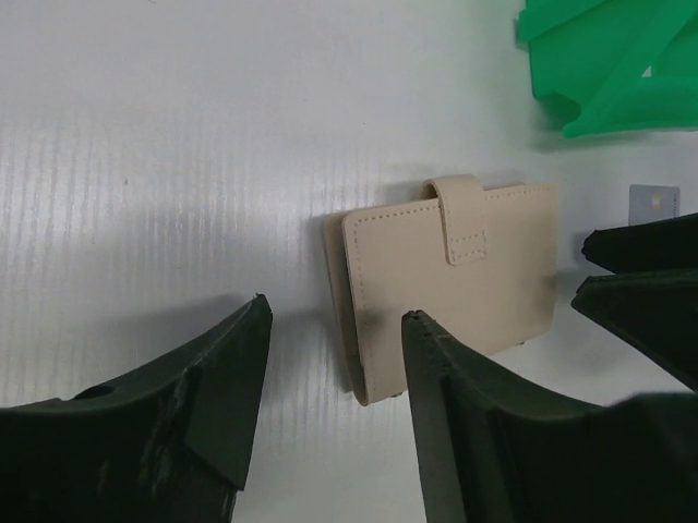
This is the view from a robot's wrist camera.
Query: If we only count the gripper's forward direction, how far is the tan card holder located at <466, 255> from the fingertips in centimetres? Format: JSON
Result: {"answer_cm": 3.3}
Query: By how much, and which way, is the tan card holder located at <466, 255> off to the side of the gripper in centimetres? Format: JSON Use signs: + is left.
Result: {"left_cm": -5.3}
